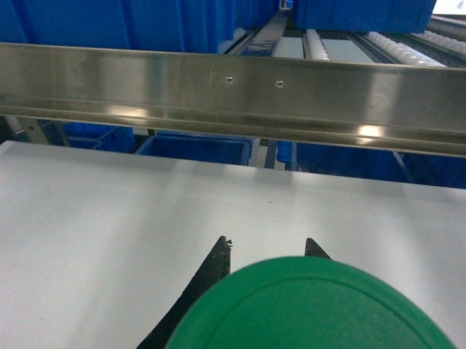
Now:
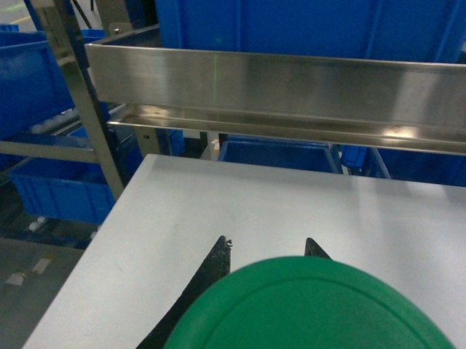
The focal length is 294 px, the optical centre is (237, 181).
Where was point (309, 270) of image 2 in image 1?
on the gripper
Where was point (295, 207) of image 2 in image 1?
[119, 188]
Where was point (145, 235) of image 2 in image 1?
out of view
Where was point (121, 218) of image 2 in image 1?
out of view
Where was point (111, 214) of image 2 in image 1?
out of view
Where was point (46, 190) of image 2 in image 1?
out of view
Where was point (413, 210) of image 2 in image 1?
[230, 190]
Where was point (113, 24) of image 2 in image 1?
out of view
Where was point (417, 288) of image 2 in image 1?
[190, 259]
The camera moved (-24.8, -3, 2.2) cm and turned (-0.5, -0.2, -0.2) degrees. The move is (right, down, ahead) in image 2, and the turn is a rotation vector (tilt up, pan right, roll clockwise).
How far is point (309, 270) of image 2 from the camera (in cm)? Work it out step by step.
Match in image 1: it moves with the camera, so can't triangulate
Estimated depth ≈ 7.1 cm
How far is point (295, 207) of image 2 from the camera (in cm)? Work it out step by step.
Match in image 1: (119, 188)
Lens distortion: small
Corrected for the turn = (119, 188) rotated by (0.5, 0.2, 0.2) degrees = (120, 185)
Parallax in x = 120 − 295 = -175 px
Pixels from centre = 120 − 237 = -117 px
Depth = (focal length × move right − pixels from centre × move ahead) ÷ parallax = (294 × (-24.8) − (-117) × 2.2) ÷ (-175) = (-7291.2 − (-257.4)) ÷ (-175) = -7033.8 ÷ (-175) = 40.2 cm
